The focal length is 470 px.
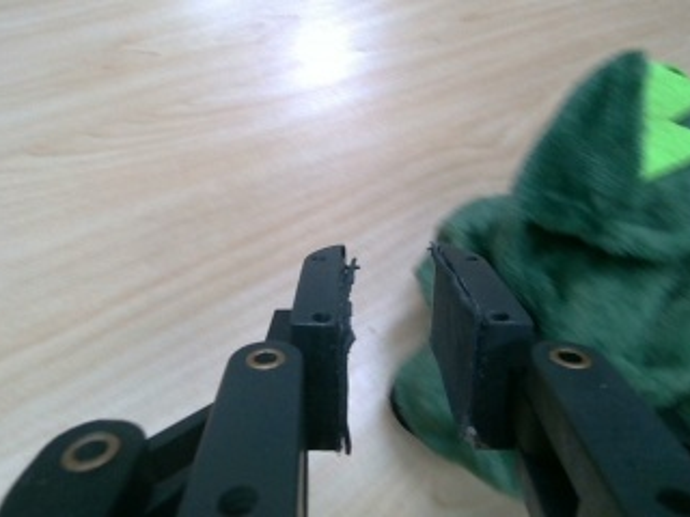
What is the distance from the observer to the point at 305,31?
1.020ft

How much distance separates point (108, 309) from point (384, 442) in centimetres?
12.5

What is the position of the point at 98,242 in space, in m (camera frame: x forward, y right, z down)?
(0.211, -0.112, -0.007)

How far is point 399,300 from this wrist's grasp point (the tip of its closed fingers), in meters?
0.098

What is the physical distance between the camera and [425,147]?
0.861ft

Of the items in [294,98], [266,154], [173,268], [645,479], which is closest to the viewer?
[645,479]

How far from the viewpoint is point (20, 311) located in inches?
7.48

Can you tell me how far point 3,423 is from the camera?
16.7 centimetres

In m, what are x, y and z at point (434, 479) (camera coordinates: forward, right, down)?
(0.171, 0.033, 0.081)

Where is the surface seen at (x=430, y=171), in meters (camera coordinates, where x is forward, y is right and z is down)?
(0.253, 0.046, -0.047)

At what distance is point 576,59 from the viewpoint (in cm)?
32.3

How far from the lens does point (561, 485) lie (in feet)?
0.212

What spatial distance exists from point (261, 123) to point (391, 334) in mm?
140

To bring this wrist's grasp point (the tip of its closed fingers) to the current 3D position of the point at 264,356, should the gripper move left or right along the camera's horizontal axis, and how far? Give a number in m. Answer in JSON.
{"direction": "left", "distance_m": 0.021}

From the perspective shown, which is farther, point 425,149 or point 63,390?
point 425,149

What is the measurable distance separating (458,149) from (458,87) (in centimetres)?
5.6

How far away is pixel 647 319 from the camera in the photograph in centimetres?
15.0

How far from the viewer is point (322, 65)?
0.293 metres

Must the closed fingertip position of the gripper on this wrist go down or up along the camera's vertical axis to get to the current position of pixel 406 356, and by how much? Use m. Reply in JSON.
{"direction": "down", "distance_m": 0.033}

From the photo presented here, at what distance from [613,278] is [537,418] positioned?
0.332 feet

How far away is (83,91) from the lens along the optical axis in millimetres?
261

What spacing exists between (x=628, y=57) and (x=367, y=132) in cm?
13.8

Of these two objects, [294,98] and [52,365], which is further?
[294,98]

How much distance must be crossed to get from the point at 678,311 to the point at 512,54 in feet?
0.750

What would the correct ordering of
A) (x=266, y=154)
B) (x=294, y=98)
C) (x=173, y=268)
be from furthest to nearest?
(x=294, y=98) → (x=266, y=154) → (x=173, y=268)

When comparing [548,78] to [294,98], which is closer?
[294,98]

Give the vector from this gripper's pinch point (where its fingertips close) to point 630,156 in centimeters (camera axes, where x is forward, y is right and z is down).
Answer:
(3.3, 8.1, -4.0)
